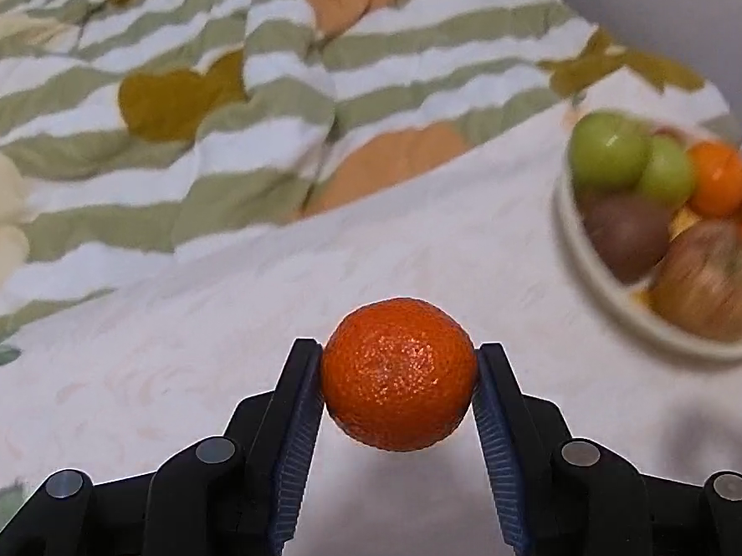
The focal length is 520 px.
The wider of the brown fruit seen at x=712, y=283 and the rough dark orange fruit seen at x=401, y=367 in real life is the brown fruit.
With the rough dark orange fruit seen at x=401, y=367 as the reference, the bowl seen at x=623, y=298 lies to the right in the picture.
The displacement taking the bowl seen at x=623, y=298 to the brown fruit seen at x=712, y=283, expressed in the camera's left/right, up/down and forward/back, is 44 millimetres right, 9 millimetres up and 25 millimetres back.
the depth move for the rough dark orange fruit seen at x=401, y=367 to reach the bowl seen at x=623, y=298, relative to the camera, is farther
